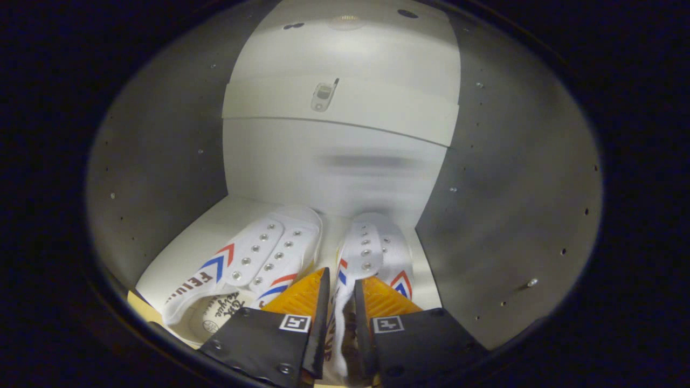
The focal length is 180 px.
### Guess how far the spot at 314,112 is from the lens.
198 millimeters

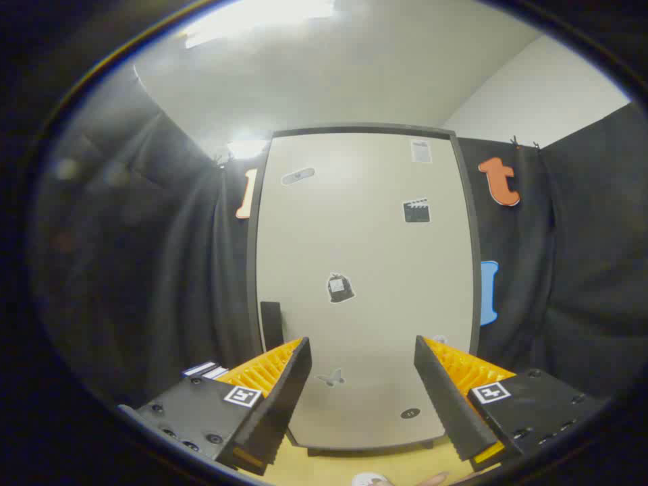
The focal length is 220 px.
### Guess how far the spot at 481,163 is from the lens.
763 millimeters

